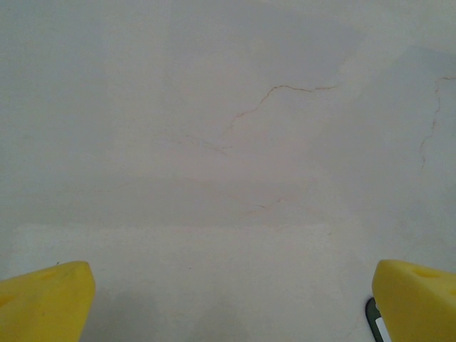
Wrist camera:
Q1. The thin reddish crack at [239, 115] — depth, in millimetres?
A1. Approximately 215 mm.

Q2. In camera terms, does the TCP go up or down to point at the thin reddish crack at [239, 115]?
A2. Up.

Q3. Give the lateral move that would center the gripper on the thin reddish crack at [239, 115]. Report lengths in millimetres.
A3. 6 mm right.

